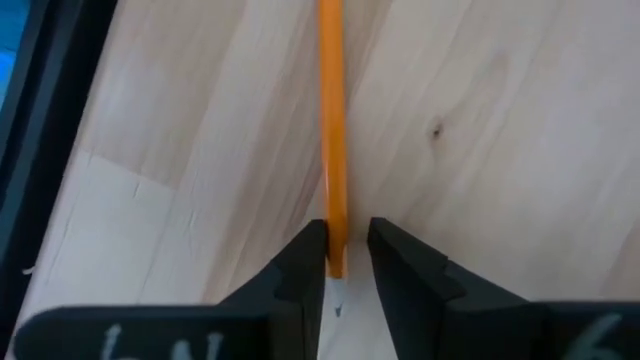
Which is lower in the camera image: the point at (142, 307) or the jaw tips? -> In the camera image, the point at (142, 307) appears lower than the jaw tips.
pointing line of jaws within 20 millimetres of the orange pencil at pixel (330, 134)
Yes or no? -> No
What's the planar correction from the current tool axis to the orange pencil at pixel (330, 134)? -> You'd move 7 millimetres to the left and 34 millimetres up.
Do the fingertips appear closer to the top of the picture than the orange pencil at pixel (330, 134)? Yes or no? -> No.
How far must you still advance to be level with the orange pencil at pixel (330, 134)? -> Roughly 6 millimetres ahead of the tips.
